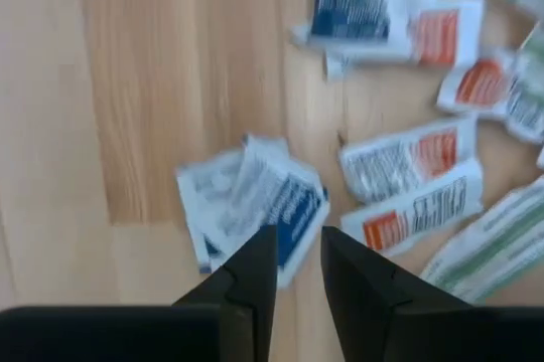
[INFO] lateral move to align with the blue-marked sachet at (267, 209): Left: 0.4 in
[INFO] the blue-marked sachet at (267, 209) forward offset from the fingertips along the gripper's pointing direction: 1.1 in
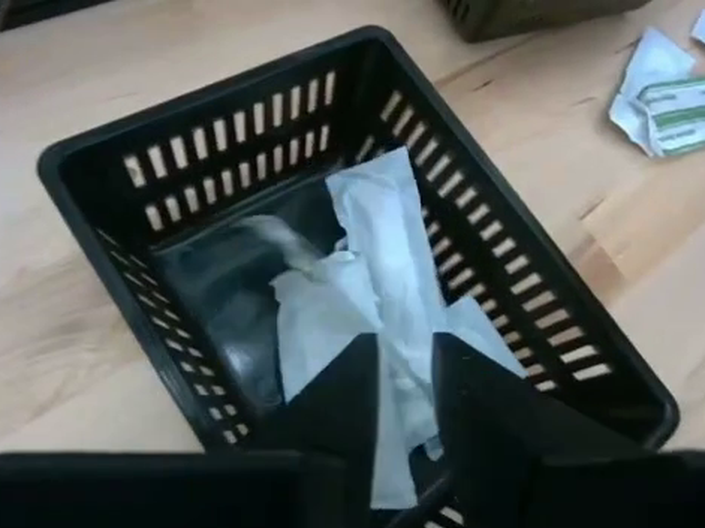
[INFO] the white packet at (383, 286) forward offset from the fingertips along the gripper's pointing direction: 2.3 in
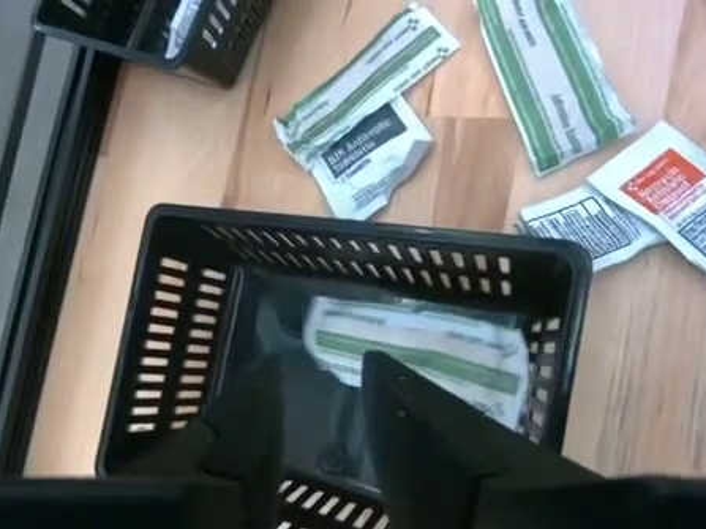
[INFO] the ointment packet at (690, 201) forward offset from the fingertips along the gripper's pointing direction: 2.8 in
